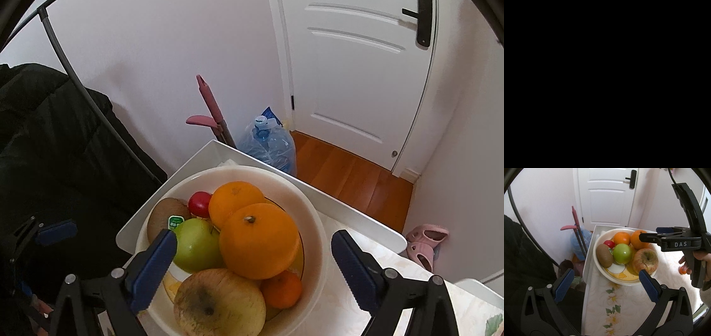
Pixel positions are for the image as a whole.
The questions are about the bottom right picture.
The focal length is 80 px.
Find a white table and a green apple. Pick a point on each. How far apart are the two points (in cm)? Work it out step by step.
White table: at (589, 258), depth ≈ 20.9 cm
Green apple: at (622, 254), depth ≈ 19.1 cm
Offset across the image ≈ 8.5 cm
Depth offset = 20.9 − 19.1 = 1.8 cm
Distance = √(offset across the image² + depth offset²) = √(8.5² + 1.8²) = 8.7 cm
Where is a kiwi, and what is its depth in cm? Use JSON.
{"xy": [604, 257], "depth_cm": 19.3}
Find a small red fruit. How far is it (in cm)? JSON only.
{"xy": [609, 243], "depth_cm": 23.6}
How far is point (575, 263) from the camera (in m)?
0.970
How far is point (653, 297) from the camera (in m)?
0.061
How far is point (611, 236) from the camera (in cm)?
27.1
